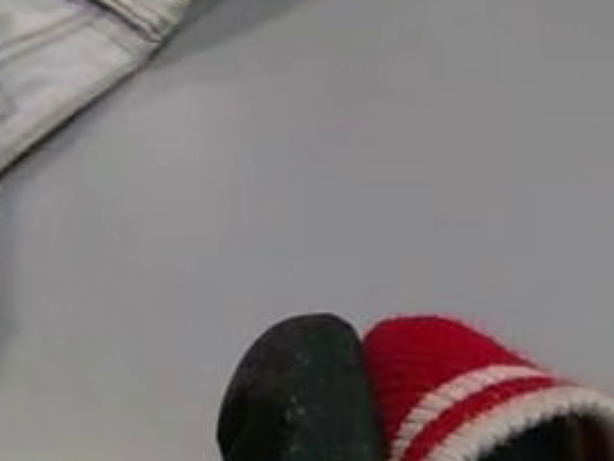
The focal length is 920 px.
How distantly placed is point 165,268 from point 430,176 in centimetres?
9.1

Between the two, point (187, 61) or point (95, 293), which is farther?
point (187, 61)

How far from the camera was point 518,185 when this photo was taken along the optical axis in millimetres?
285

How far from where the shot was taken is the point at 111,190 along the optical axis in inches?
11.54

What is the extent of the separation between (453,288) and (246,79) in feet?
0.48

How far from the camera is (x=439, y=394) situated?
0.07 m

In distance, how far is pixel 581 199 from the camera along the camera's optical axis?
0.911 ft

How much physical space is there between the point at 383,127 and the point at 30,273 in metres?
0.13

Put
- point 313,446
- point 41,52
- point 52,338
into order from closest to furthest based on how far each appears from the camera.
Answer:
point 313,446, point 52,338, point 41,52

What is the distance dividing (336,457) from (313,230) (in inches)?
8.18

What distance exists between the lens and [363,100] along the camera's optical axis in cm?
33.8

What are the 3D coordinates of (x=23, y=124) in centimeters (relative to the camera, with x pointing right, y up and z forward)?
(-9.2, 3.4, 29.5)

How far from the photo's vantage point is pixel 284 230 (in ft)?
0.89

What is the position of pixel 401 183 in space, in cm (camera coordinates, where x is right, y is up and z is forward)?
(2.9, 1.4, 29.0)

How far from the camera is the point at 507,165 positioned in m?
0.29

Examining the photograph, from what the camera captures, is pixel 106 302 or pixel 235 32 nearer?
pixel 106 302

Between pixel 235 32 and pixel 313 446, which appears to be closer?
pixel 313 446

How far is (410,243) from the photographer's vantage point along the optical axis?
0.867 feet

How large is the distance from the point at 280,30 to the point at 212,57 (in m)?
0.04

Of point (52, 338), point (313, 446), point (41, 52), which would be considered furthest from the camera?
point (41, 52)

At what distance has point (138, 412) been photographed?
0.21 m

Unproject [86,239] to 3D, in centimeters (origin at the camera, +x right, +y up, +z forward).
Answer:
(-6.6, -0.3, 27.1)

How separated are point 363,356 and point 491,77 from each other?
0.921ft
